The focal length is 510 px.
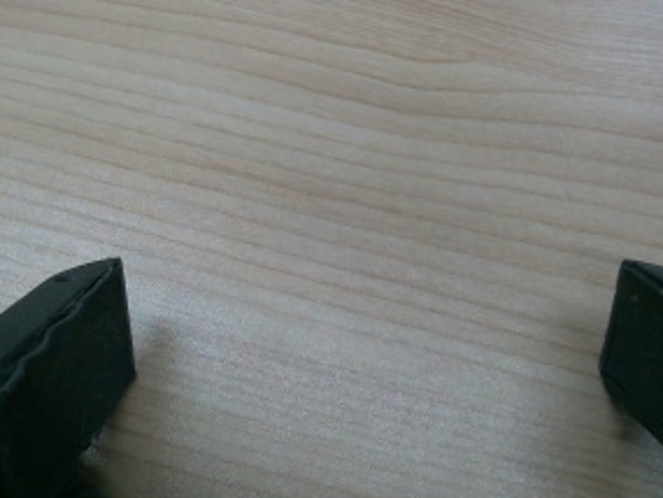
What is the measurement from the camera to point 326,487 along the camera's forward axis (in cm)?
8.8

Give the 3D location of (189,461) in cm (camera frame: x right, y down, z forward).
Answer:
(-2.5, 3.8, 8.9)

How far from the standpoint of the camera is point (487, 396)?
9.5 cm

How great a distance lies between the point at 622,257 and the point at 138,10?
0.459 feet

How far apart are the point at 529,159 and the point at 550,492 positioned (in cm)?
7.1

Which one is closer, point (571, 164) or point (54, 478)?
point (54, 478)

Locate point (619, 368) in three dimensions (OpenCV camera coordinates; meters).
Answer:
(0.047, 0.019, 0.083)

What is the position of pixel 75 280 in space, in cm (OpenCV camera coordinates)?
(-3.7, 0.5, 7.3)

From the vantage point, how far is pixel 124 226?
110 millimetres

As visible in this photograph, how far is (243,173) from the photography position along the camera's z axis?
11.7 cm

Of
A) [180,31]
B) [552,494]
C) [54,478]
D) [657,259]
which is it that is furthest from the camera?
[180,31]

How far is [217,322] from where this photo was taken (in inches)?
3.96

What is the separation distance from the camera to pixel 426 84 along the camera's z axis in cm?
13.0

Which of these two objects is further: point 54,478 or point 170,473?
point 170,473

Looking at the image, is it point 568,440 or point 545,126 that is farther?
point 545,126

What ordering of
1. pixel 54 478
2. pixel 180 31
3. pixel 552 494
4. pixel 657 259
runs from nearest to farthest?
pixel 54 478 → pixel 552 494 → pixel 657 259 → pixel 180 31

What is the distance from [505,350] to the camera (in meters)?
0.10

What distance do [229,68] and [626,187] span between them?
0.332 ft

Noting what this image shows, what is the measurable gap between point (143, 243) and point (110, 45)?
0.06 metres

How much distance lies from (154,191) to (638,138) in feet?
0.38

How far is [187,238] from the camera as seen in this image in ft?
0.36

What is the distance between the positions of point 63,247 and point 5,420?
6.2 cm

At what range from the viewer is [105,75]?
0.428ft
